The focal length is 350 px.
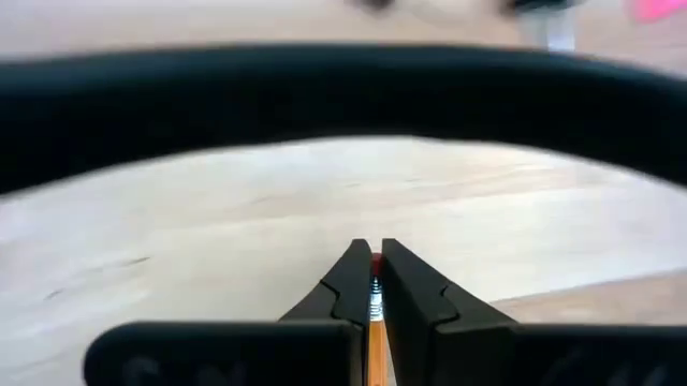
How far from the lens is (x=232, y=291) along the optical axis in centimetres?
12.3

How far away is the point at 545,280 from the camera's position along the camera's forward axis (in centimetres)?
14.6

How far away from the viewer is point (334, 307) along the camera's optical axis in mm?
64

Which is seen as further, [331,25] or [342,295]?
[331,25]

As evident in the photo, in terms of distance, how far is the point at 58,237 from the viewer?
0.375 ft

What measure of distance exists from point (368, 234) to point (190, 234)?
64mm

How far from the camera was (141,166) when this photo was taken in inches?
4.71

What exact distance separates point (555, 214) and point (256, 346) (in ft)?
0.50

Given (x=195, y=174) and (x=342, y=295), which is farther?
(x=195, y=174)

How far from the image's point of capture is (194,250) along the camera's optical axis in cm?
12.2

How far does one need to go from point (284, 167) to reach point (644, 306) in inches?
6.68

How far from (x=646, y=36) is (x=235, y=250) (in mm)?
209

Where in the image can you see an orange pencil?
(375, 332)

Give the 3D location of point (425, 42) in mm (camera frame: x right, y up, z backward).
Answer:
(33, 64, -143)

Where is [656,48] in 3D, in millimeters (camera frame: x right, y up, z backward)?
(148, 70, -164)

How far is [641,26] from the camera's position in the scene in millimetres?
163

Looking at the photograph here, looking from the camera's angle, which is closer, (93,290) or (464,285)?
(93,290)

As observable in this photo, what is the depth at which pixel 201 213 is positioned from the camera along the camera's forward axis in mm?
123
